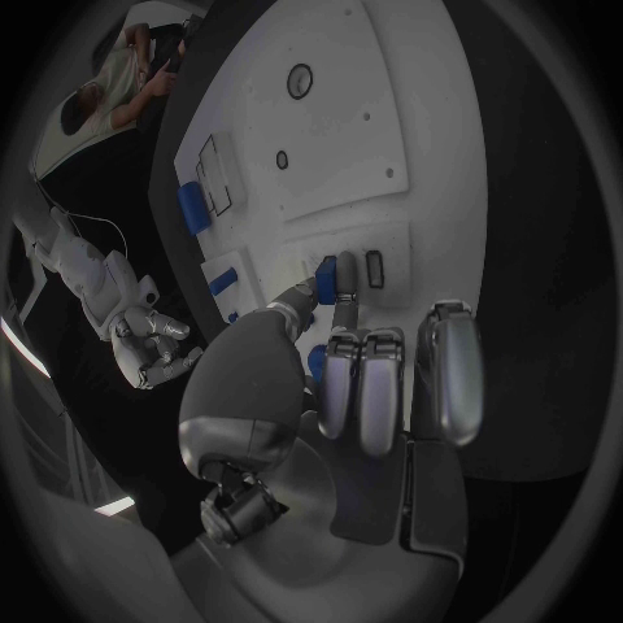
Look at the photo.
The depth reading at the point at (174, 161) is 0.213 m.
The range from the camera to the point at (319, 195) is 0.119 m.
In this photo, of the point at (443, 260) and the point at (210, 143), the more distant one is the point at (210, 143).
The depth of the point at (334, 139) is 0.094 m.
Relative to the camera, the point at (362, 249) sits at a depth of 0.121 m.
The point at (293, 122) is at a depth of 0.100 m.
